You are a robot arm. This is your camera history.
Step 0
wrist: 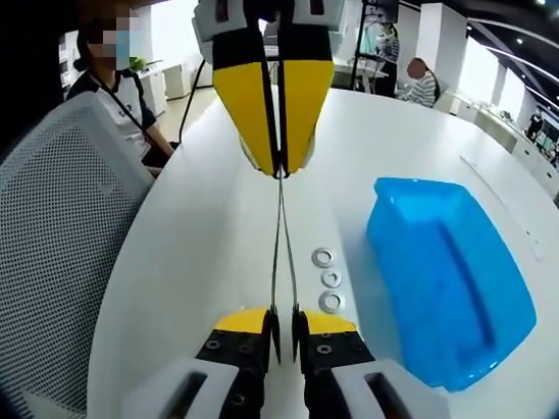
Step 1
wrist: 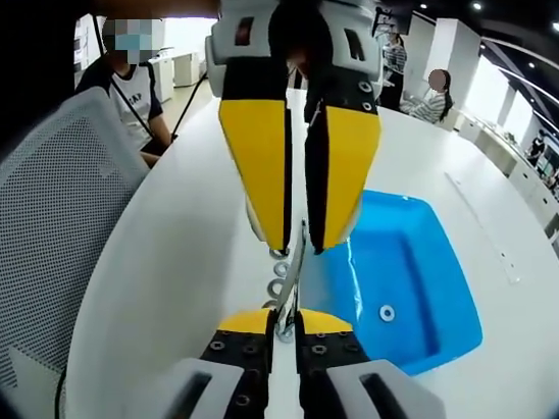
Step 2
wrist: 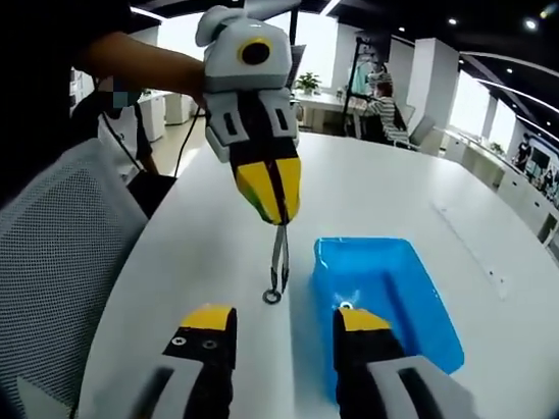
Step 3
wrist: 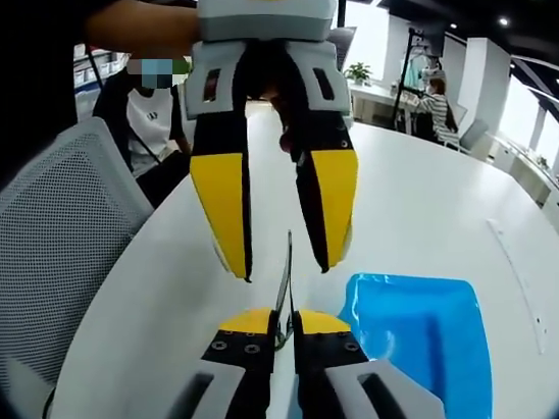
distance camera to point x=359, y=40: 276.6 cm
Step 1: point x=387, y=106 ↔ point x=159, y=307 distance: 259.8 cm
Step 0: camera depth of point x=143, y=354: 10.4 cm
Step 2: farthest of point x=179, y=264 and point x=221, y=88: point x=179, y=264
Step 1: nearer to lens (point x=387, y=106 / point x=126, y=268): point x=126, y=268
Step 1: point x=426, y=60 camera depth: 263.2 cm
